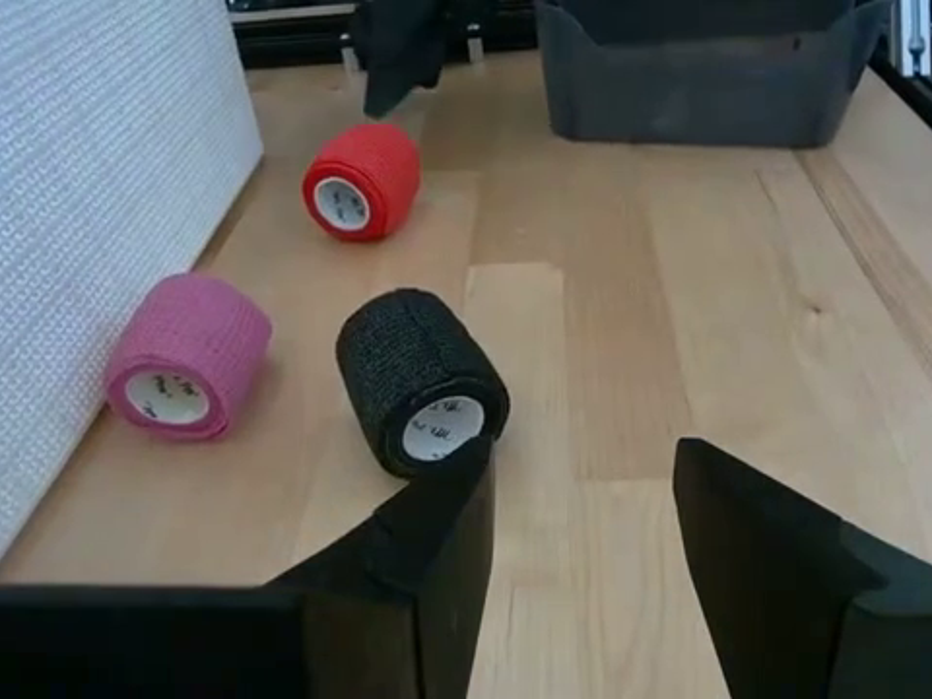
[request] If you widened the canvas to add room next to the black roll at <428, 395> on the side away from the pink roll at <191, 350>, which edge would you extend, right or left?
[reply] Right.
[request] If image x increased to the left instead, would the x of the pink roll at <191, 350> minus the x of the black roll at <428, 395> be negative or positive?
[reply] Positive.
